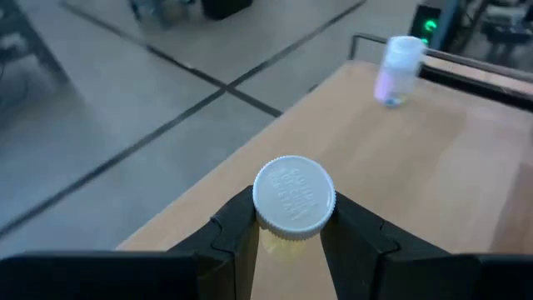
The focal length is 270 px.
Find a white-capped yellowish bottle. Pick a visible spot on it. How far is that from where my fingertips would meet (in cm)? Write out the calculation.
Where the fingertips would meet: pixel (293, 199), depth ~ 11.0 cm
White-capped yellowish bottle: pixel (293, 200), depth ~ 8.4 cm
Forward = object depth - fingertip depth = 8.4 - 11.0 = -2.6 cm
Right of the fingertips ~ -0.2 cm
Down from the fingertips ~ -0.4 cm
Straight-line distance = sqrt(forward**2 + right**2 + down**2) = sqrt((-2.6)**2 + (-0.2)**2 + (-0.4)**2) = 2.6 cm
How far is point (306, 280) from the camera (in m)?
0.169
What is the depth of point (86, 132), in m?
1.842
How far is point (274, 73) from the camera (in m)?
2.172
